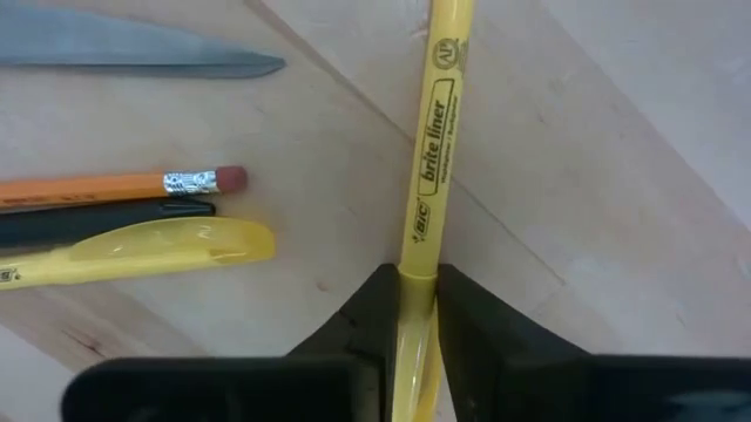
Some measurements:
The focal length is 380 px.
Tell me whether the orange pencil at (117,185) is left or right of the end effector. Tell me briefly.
Left.
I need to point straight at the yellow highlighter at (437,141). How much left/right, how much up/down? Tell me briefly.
0.4 cm to the right and 4.0 cm up should do it.
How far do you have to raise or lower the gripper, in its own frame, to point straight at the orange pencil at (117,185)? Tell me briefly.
That's 2.7 cm up, gripper frame.
